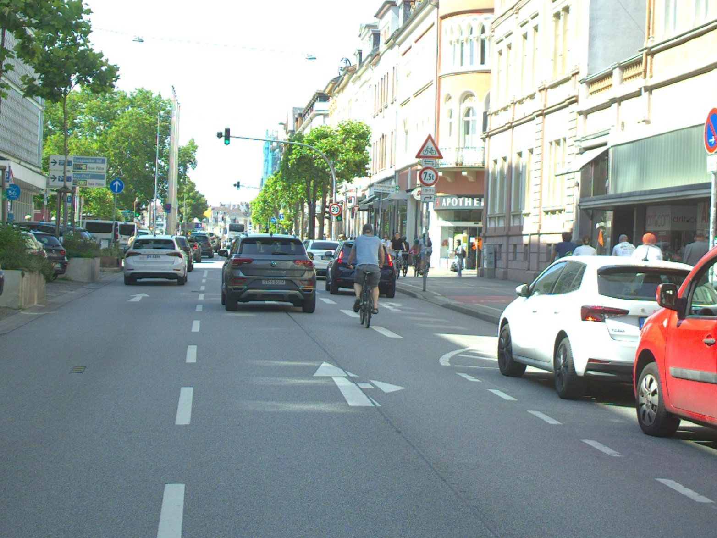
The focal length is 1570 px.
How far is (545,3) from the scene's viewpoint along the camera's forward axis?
186ft

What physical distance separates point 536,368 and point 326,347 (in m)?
3.69

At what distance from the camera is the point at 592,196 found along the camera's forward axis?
156ft

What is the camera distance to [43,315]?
2816 cm

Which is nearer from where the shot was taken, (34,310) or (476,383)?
(476,383)

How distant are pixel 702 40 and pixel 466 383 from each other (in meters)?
22.4

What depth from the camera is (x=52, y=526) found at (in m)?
8.21

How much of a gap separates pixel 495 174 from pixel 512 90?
44.5 ft

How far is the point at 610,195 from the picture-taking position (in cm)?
4109

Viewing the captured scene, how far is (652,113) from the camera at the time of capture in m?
41.4

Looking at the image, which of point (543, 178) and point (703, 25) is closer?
point (703, 25)

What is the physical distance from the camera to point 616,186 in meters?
47.7

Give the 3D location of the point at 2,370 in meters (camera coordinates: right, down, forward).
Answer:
(-3.88, 1.10, 17.06)

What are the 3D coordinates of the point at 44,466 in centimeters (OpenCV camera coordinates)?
(-204, 127, 1017)

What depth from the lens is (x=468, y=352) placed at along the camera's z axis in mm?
21757

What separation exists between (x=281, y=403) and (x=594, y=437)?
2.95 meters

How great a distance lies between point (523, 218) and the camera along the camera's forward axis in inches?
2319

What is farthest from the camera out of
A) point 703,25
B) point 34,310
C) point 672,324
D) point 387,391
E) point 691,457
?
point 703,25

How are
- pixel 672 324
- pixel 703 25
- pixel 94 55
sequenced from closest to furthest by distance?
pixel 672 324
pixel 703 25
pixel 94 55

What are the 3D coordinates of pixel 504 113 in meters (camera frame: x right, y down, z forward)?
(5.92, -6.25, 63.87)

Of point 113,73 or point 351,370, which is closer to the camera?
point 351,370

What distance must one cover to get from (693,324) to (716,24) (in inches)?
1005

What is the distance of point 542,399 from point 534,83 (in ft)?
143
